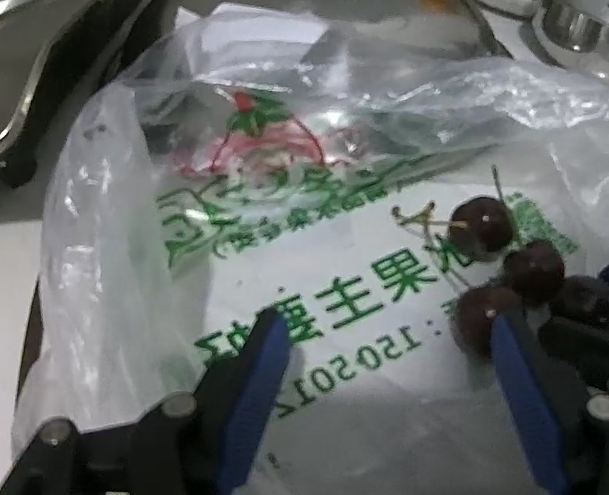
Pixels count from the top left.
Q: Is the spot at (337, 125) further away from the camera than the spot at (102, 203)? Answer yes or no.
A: yes
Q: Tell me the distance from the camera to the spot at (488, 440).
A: 13.5 centimeters
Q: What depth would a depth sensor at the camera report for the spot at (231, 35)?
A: 17.7 centimeters
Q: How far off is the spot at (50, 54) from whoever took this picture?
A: 17.8 centimeters
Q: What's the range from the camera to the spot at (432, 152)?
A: 20.0 centimeters
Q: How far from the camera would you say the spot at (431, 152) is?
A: 20.0 centimeters
